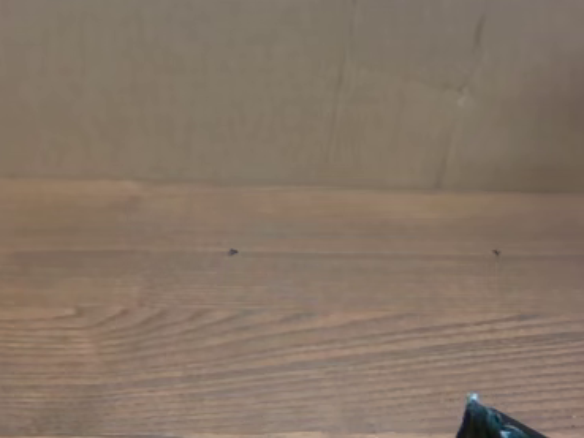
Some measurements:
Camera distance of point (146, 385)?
31.8 cm.

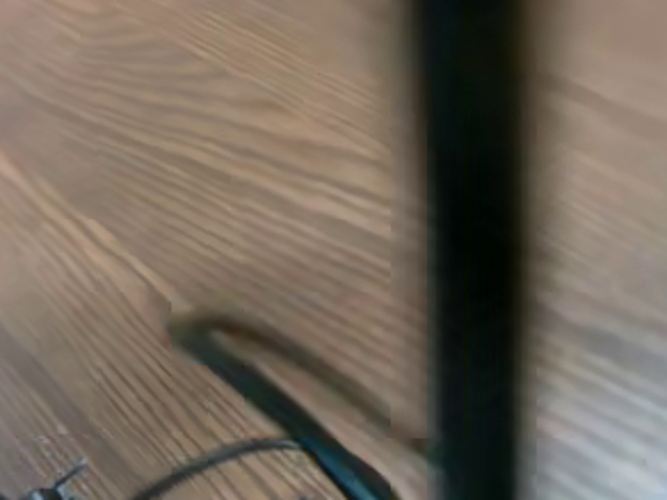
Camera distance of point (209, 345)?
36.4 cm.

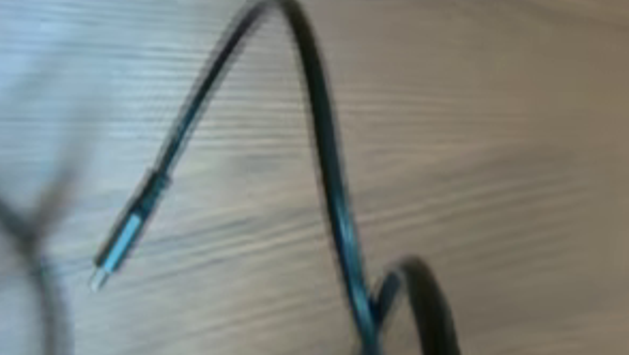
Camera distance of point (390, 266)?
39.2 cm.

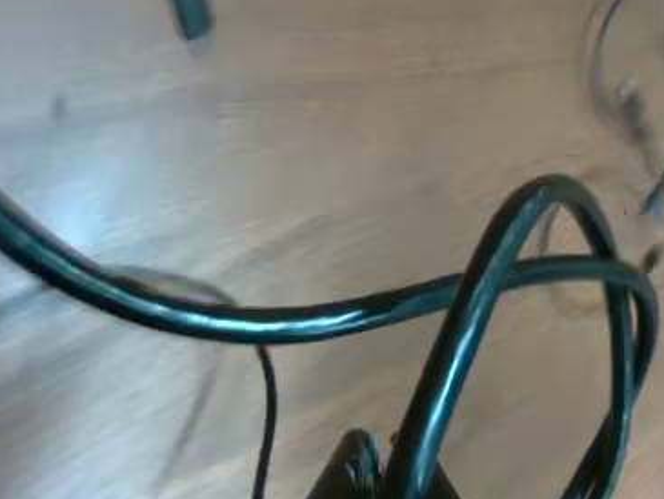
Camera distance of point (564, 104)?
54.4 cm.

